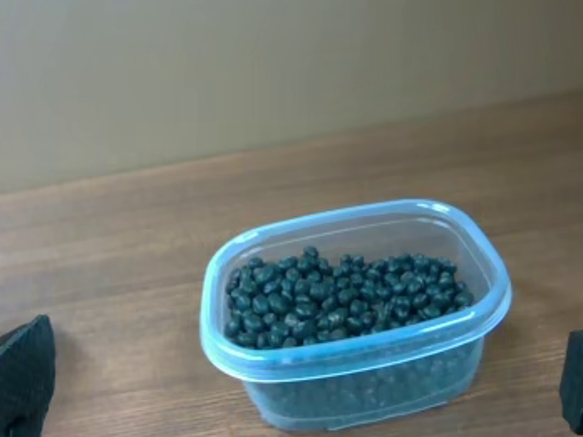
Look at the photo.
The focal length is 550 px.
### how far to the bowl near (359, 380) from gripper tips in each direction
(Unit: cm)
1.9 to the right; 13.6 down; 12.0 forward

